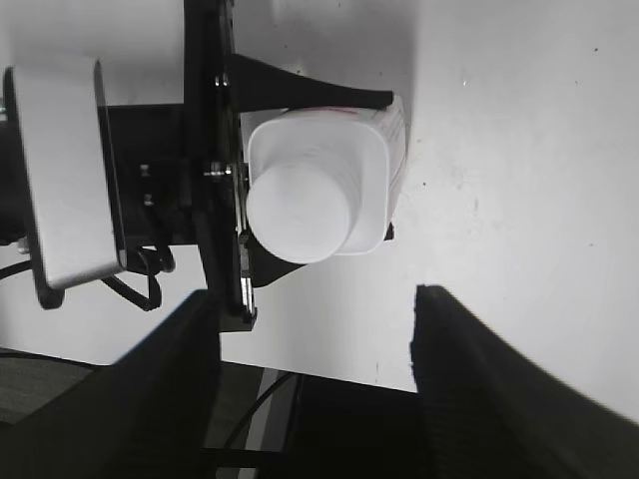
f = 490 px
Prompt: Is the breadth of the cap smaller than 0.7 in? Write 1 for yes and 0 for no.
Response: 0

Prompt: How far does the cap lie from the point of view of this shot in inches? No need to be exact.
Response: 7 in

